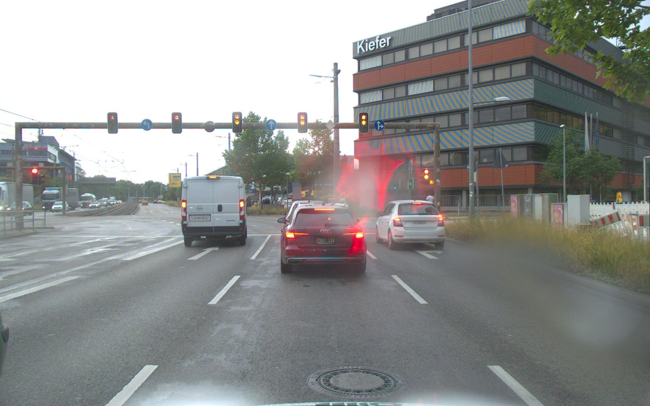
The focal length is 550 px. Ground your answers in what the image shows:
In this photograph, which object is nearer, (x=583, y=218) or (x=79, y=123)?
(x=583, y=218)

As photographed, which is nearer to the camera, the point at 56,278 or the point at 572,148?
the point at 56,278

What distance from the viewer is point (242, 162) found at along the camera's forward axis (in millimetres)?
60849

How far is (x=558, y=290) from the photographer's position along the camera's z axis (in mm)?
9260

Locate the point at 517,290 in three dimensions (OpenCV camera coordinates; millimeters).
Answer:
(3165, 1468, 9254)

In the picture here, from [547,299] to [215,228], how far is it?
11612 millimetres

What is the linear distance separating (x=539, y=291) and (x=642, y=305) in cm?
151

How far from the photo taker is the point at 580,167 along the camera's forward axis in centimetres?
4859

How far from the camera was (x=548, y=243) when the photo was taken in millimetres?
13137

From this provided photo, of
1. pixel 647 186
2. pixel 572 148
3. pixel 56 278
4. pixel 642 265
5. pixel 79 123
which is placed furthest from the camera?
pixel 572 148

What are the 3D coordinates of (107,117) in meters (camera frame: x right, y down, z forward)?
(-11.45, -4.02, 28.12)

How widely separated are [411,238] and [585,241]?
5.25 metres

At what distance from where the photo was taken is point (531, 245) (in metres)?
13.6

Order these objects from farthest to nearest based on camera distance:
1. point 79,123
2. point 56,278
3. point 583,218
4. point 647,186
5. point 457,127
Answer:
point 457,127 → point 79,123 → point 647,186 → point 583,218 → point 56,278

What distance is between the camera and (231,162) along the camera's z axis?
61.8 metres

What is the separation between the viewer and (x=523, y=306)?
781cm

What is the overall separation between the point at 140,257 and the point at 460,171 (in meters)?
48.0

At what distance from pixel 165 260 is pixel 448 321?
8.53m

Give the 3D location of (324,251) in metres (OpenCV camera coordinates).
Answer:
(-0.11, 0.96, 10.61)

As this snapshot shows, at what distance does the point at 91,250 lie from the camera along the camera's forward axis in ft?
53.7

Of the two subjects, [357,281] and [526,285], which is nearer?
[526,285]

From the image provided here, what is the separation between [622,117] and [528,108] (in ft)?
92.8

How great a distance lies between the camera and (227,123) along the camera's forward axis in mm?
28912
